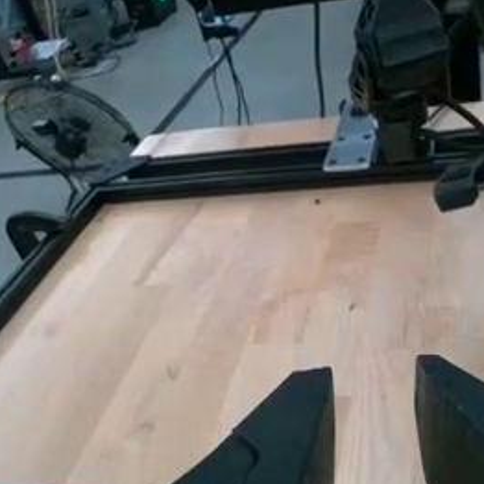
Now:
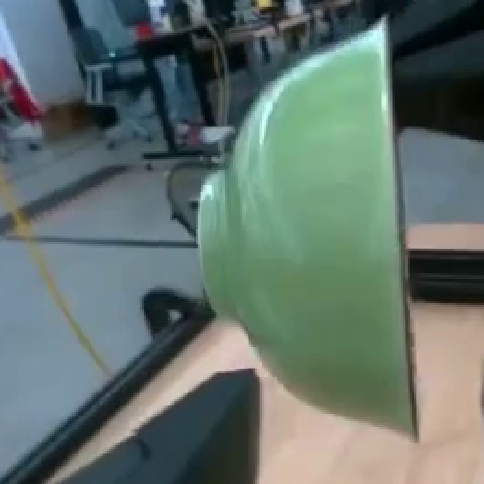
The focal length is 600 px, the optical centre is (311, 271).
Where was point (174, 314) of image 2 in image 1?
[40, 235]
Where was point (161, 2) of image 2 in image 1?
out of view
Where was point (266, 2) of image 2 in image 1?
out of view
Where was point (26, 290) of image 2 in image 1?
out of view
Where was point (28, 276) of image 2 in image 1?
out of view
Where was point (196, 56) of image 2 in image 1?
out of view
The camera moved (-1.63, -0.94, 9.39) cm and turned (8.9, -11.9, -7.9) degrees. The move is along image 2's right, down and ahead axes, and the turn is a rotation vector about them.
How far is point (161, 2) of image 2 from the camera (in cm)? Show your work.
Same point in image 1: out of view, so can't triangulate
Depth: about 420.5 cm
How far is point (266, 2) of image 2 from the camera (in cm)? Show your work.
Same point in image 1: out of view, so can't triangulate
Depth: about 481.9 cm
